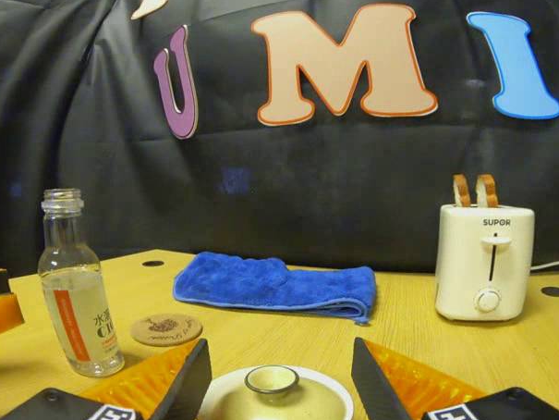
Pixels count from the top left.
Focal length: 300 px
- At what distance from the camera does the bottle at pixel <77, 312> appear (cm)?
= 20.5
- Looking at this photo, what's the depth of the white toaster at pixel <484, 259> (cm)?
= 30.2
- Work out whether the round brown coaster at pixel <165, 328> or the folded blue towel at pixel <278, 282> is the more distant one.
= folded blue towel
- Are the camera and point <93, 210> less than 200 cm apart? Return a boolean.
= True
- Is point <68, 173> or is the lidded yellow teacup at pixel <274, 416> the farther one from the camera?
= point <68, 173>
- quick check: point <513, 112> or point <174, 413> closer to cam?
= point <174, 413>
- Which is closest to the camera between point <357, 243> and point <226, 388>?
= point <226, 388>
